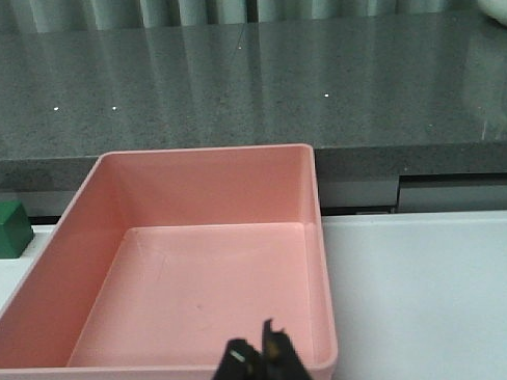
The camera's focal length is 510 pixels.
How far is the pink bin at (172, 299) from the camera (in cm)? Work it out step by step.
Real size ≈ 24.0 cm
Edges: (5, 307), (331, 293)
Size in the image = sqrt((331 - 5)^2 + (307 - 293)^2) = 326 px
Depth = focal length * real size / size in the image = 510 * 24.0 / 326 = 37.5 cm
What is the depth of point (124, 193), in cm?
60.4
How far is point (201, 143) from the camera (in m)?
0.613
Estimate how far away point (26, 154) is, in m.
0.616
